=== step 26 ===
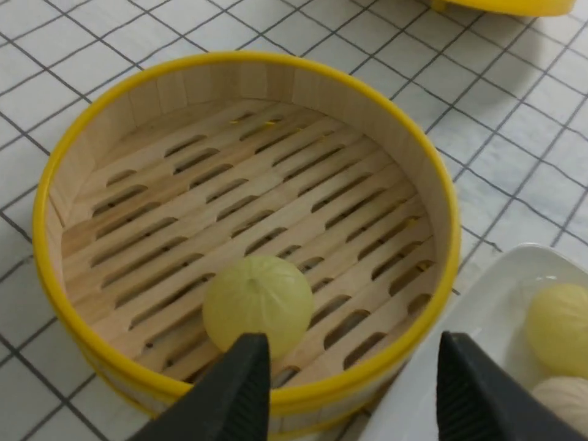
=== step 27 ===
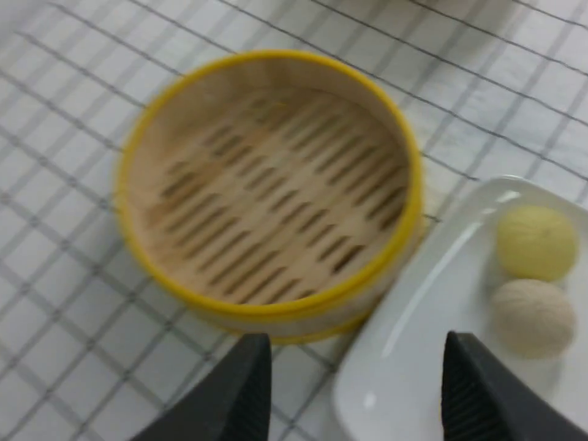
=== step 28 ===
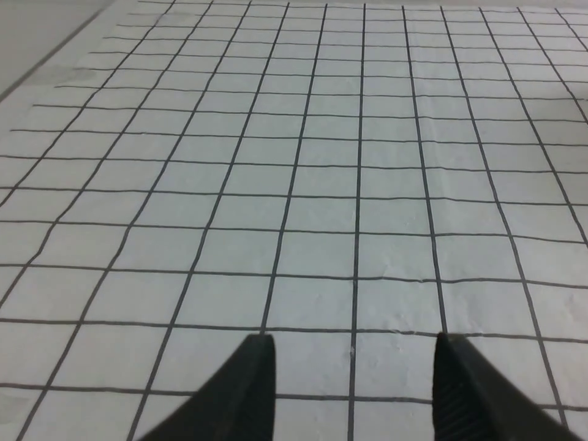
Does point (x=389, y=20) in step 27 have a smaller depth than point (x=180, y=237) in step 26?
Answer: Nope.
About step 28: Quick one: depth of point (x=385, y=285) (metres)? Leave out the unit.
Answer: 0.299
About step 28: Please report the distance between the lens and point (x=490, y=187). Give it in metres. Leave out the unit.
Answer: 0.375
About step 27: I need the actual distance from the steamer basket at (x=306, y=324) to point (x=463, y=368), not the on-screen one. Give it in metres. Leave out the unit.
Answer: 0.271
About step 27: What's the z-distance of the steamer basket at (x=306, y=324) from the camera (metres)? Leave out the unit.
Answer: 0.369
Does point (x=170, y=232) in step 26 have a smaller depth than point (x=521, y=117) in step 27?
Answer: Yep.
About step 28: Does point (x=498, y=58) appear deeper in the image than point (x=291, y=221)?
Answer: Yep.
